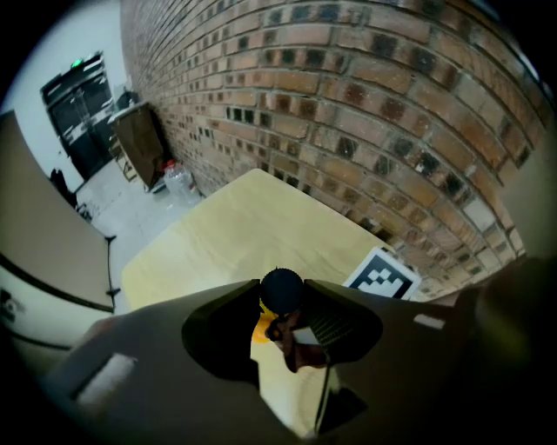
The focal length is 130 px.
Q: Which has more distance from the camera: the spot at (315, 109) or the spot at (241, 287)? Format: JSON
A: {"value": "spot at (315, 109)"}
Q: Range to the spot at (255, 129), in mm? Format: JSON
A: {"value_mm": 401}
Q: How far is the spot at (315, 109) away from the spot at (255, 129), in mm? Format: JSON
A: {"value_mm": 229}
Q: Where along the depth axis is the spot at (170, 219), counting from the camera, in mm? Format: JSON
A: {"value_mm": 1192}
